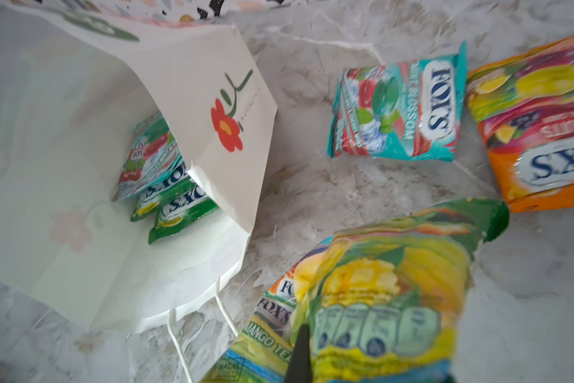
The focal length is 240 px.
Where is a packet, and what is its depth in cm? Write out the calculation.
Position in the image: (398, 104)
Endpoints: (335, 97), (463, 101)
Size in pixels = sqrt((463 - 335)^2 + (101 - 97)^2) = 128 px
Physical size ≈ 14.5 cm
Distance from the camera = focal length * physical size / size in pixels = 240 * 14.5 / 128 = 27.2 cm
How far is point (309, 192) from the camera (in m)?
0.31
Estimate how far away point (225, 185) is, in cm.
15.7
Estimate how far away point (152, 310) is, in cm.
22.4
